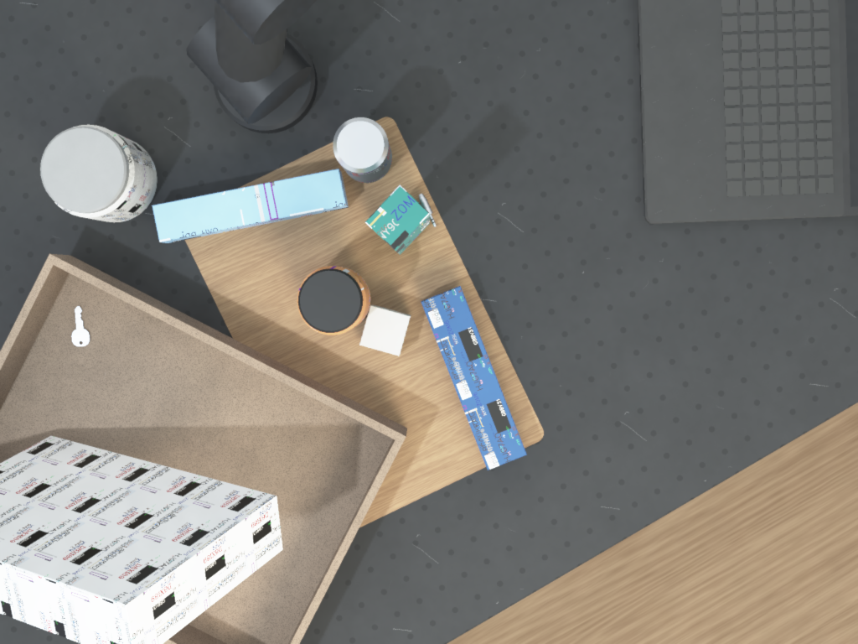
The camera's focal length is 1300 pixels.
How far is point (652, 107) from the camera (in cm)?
136.1
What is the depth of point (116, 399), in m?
1.379
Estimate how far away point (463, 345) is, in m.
1.342
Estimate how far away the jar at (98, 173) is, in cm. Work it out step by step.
Actual size ≈ 8.6 cm
Opposite edges: (79, 215), (117, 134)
Apparent size = √((117 - 79)² + (215 - 134)²) = 89 px
Depth = focal length × actual size / apparent size = 1300 × 8.6 / 89 = 125.6 cm
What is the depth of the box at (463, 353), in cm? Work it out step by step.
Actual size ≈ 18.7 cm
Opposite edges: (440, 294), (507, 462)
Apparent size = √((507 - 440)² + (462 - 294)²) = 181 px
Depth = focal length × actual size / apparent size = 1300 × 18.7 / 181 = 134.3 cm
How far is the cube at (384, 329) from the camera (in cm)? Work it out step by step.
Actual size ≈ 4.2 cm
Opposite edges: (365, 324), (405, 335)
Apparent size = √((405 - 365)² + (335 - 324)²) = 41 px
Depth = focal length × actual size / apparent size = 1300 × 4.2 / 41 = 133.2 cm
